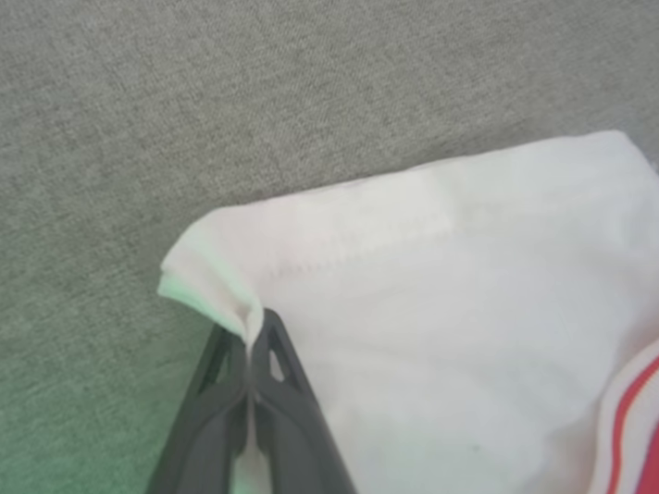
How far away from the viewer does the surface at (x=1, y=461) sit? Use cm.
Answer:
The depth is 9 cm.
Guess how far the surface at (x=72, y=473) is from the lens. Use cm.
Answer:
Close to 9 cm.
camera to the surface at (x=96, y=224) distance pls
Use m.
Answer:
Maybe 0.10 m.
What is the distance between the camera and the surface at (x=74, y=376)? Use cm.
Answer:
The surface at (x=74, y=376) sits about 9 cm away.
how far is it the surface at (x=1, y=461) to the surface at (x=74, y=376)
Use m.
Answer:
Somewhere around 0.02 m.
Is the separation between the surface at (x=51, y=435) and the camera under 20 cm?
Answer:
Yes
